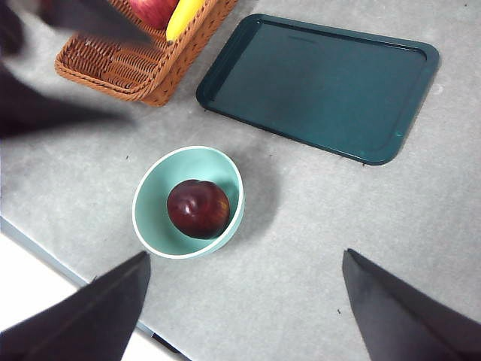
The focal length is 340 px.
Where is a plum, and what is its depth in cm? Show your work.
Position in the image: (199, 208)
Endpoints: (167, 209), (229, 209)
Apparent size = 229 − 167 = 62 px
Physical size ≈ 6.3 cm
Depth = focal length × physical size / apparent size = 340 × 6.3 / 62 = 34.5 cm
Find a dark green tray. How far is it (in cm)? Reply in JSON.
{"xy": [323, 83], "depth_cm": 41.2}
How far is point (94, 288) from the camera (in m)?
0.093
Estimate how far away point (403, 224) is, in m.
0.324
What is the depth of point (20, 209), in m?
0.471
